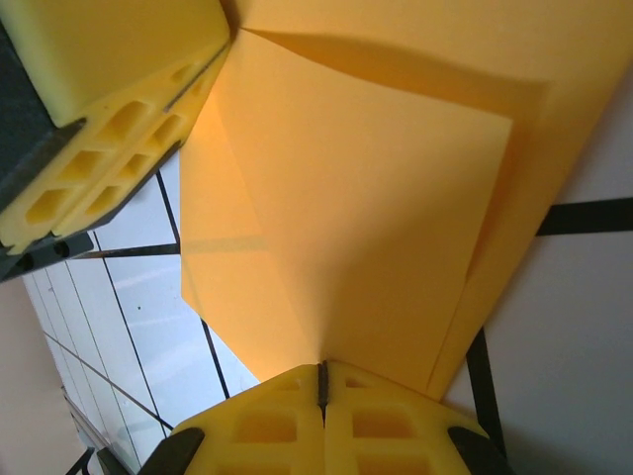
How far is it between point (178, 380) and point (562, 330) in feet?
0.55

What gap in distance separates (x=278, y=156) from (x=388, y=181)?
2.8cm

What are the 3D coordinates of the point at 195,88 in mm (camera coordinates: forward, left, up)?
(85, 26, 33)

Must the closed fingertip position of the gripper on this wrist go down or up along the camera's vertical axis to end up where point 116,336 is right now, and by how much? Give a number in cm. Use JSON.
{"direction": "down", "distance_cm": 2.4}

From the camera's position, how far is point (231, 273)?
0.11m

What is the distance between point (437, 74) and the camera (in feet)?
0.18

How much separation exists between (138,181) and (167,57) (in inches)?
1.79

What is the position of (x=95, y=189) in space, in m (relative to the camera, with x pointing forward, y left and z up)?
(0.085, 0.048, 0.011)

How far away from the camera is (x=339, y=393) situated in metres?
0.07

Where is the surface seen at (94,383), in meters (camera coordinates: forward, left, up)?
(0.355, 0.203, -0.130)

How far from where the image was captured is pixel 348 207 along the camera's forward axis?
7.4cm

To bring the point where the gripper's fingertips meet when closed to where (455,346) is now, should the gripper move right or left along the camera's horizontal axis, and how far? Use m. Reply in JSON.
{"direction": "right", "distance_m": 0.022}

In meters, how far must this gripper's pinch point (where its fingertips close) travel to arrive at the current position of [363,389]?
0.02

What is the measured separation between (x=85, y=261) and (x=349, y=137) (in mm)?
227

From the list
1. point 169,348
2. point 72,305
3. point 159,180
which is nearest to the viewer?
point 159,180

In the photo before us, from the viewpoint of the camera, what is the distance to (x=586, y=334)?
0.171 ft

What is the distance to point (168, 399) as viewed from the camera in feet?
0.66

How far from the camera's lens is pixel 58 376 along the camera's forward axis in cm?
56.2

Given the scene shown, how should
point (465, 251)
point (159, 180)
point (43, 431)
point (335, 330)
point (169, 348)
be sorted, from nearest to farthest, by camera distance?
point (465, 251) → point (335, 330) → point (159, 180) → point (169, 348) → point (43, 431)

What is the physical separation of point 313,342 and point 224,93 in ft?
0.20

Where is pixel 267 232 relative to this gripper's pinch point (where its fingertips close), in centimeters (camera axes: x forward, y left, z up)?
(0.1, 1.4, 3.7)

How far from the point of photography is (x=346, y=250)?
0.08 m

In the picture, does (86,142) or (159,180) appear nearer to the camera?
(86,142)

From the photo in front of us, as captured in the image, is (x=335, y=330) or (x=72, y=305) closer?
(x=335, y=330)

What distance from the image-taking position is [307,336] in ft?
0.32

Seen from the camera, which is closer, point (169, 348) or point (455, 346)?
point (455, 346)

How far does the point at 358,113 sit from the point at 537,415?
56 mm
